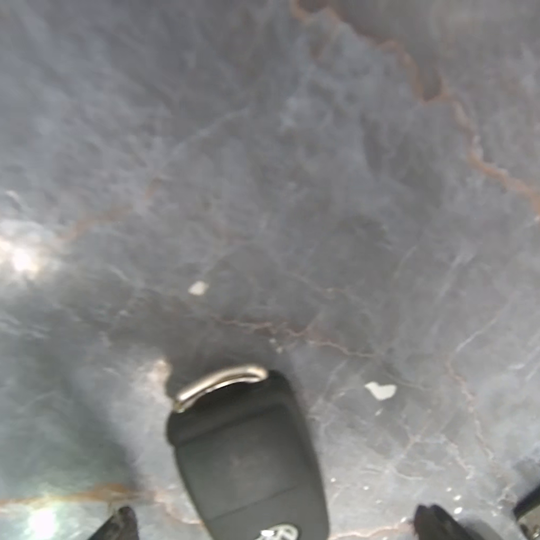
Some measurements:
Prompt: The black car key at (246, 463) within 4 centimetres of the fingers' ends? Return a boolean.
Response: True

